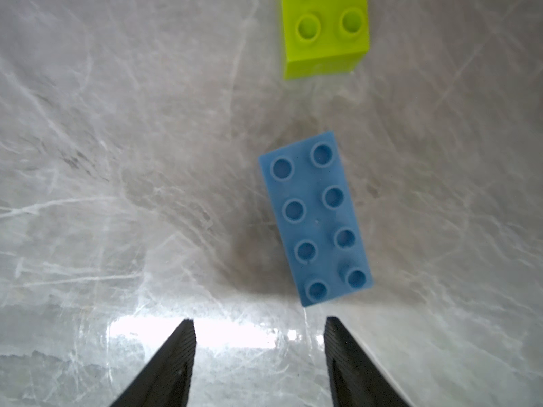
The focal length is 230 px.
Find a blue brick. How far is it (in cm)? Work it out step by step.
Position in the image: (303, 174)
Edges: (294, 143), (339, 296)
Size in pixels = √((339 - 294)² + (296 - 143)²) = 159 px
True size ≈ 6.1 cm
Distance from the camera = focal length × true size / size in pixels = 230 × 6.1 / 159 = 8.8 cm
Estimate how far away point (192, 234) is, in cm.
11.5
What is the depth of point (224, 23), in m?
0.105
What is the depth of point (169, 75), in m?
0.108
